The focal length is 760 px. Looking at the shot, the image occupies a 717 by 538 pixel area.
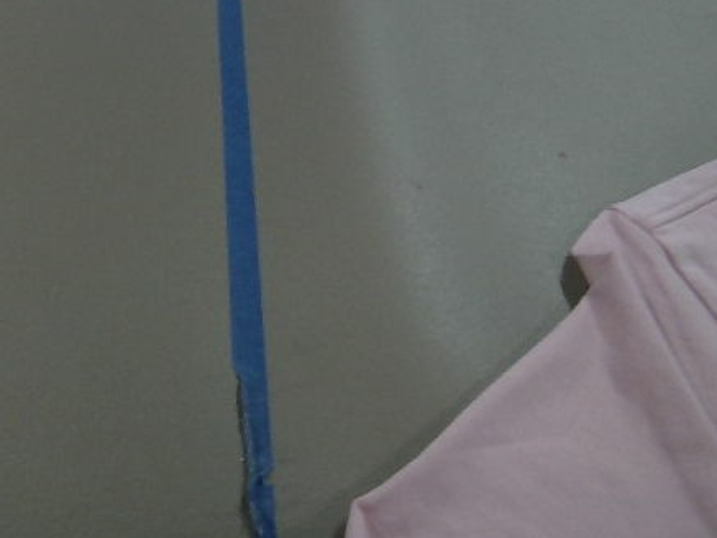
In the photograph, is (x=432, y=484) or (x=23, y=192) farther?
(x=23, y=192)

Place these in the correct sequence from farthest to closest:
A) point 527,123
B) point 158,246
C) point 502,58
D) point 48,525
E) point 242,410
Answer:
point 502,58
point 527,123
point 158,246
point 242,410
point 48,525

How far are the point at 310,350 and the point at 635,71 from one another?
19.4 cm

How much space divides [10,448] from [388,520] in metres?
0.103

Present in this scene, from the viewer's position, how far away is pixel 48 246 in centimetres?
23.9

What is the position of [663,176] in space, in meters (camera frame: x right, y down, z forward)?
(0.114, -0.035, 0.292)

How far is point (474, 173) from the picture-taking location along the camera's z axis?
0.920 ft

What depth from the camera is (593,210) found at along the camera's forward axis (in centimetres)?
27.7

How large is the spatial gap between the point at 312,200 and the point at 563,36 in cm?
14.6

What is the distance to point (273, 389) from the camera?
0.221 metres

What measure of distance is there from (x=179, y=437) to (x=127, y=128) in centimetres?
12.1

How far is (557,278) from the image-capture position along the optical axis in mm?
258

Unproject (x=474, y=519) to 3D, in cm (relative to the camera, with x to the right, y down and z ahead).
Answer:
(3.1, 6.7, 20.6)

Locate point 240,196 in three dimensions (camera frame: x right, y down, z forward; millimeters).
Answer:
(-41, -25, 260)

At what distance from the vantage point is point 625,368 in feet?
0.785

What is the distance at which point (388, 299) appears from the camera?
0.244m

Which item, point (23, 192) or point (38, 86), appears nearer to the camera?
point (23, 192)

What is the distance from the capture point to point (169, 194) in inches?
10.13

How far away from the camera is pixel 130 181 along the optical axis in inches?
10.17

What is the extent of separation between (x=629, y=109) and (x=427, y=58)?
8.3cm

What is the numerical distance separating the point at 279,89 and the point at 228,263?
0.275 feet

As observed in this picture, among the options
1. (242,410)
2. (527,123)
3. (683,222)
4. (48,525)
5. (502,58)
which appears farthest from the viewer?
(502,58)
